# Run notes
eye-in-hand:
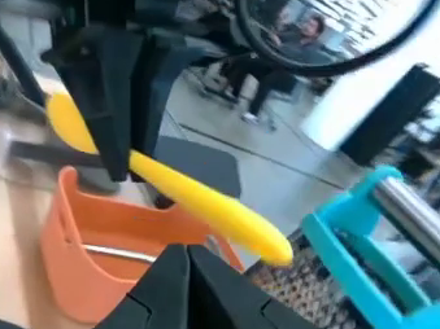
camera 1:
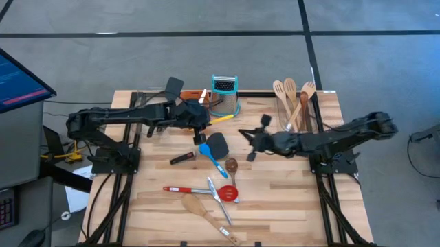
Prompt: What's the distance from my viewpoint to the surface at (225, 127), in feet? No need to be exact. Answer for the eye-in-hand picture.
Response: 14 feet

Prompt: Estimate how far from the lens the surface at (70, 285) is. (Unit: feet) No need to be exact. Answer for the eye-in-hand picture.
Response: 1 foot

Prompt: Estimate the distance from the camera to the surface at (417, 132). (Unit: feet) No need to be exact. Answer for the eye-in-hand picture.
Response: 19 feet

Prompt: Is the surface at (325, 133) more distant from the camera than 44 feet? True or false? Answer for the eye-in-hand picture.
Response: false

